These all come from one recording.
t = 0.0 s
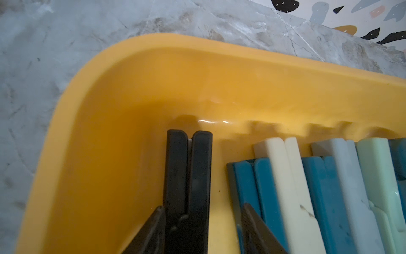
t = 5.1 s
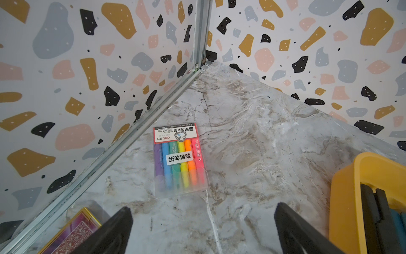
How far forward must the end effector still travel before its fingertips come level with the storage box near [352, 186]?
About 10.1 cm.
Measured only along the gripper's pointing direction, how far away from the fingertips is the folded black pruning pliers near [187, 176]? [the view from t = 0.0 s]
0.9 cm forward.
